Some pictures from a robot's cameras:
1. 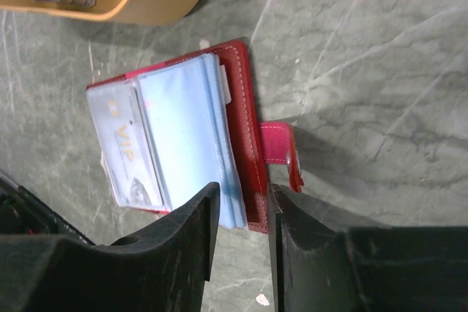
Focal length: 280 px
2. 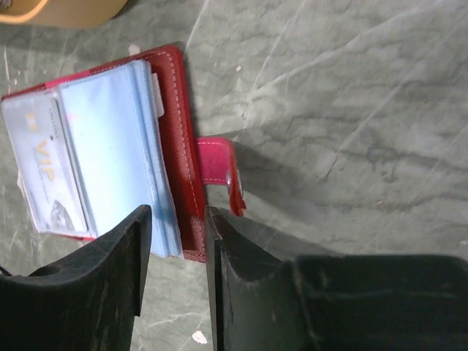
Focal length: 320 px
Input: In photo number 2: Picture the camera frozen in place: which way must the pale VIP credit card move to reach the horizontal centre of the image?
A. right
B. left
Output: A.
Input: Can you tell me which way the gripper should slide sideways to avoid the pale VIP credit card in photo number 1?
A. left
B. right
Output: B.
